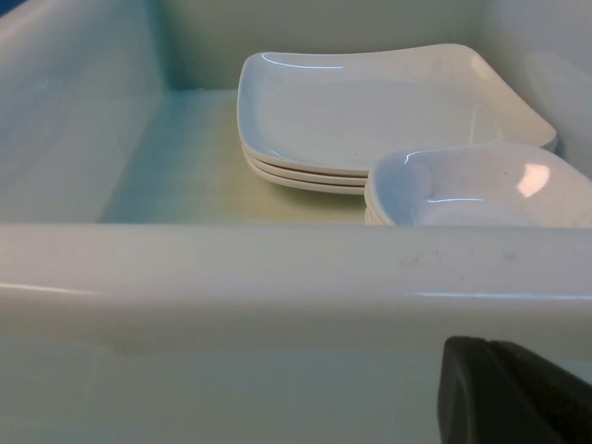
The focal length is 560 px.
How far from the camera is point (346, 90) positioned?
1.724 ft

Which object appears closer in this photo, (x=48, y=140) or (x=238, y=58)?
(x=48, y=140)

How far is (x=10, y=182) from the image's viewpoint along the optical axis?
0.923ft

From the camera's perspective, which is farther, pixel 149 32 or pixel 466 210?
pixel 149 32

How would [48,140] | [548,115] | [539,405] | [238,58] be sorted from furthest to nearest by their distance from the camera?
[238,58], [548,115], [48,140], [539,405]

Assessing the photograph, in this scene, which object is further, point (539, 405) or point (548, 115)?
point (548, 115)

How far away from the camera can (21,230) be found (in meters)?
0.147

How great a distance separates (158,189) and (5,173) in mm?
160

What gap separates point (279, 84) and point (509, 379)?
45.9 centimetres

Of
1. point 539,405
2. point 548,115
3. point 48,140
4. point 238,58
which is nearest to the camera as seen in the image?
point 539,405

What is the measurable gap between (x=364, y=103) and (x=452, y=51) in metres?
0.124

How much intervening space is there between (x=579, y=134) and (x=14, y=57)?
355 mm

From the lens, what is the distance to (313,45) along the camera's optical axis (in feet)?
1.869

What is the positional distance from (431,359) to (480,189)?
0.751 feet

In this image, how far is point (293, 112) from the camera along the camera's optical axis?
48.2cm

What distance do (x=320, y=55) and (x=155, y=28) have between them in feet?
0.535

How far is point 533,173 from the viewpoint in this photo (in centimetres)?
34.0

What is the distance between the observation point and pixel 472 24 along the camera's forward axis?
1.855 feet

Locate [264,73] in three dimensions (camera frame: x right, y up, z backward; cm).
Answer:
(-3.0, 14.1, -53.0)

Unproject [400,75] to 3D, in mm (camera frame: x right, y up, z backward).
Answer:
(101, 142, -547)

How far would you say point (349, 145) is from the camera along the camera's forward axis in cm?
43.8

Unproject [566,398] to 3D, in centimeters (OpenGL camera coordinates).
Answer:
(4.4, -2.8, -9.2)

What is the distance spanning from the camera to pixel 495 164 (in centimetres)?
34.8
